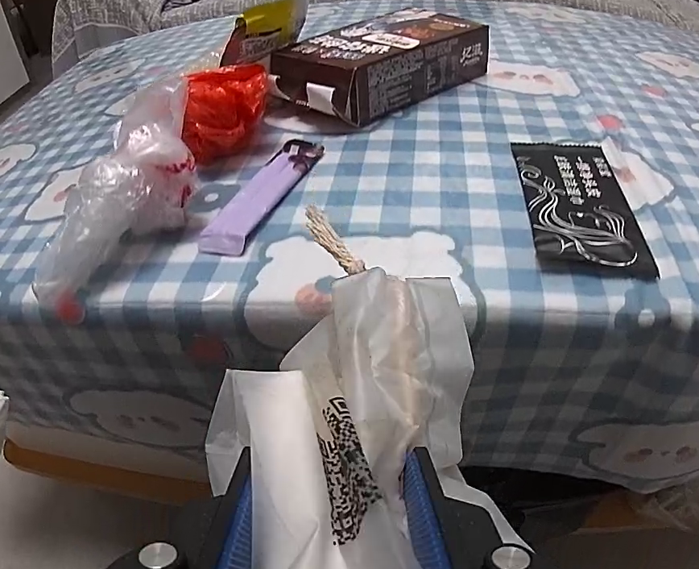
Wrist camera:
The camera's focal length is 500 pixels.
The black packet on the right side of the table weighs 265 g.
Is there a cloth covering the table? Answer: Yes, the table is covered with a cloth.
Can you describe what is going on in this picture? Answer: A gripper with blue pads is holding a whitish translucent wrapper with a printed code on it, in front of a table covered with a checked cloth. On the table are a dark brown carton, a purple packet, a black packet, a yellow package and some crumpled plastic bags. The cloth has a pattern of cartoon faces.
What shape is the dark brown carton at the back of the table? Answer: A rectangular box
Estimate the real-world distance between the crumpled plastic bag located at (x=134, y=180) and the point located at (x=259, y=201). I need it in millimeters. No need to be exact. Write numbers in words. Answer: sixty-eight millimetres
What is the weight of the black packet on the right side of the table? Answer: 265 g
